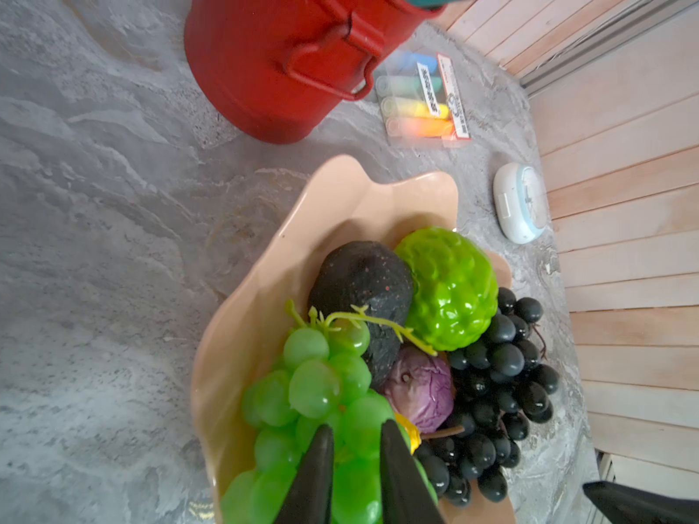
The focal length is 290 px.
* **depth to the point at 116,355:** 0.135m
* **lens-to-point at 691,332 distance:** 0.483m
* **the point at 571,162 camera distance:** 0.578m
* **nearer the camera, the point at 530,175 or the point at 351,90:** the point at 351,90
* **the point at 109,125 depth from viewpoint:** 0.147m
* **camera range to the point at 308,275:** 0.163m
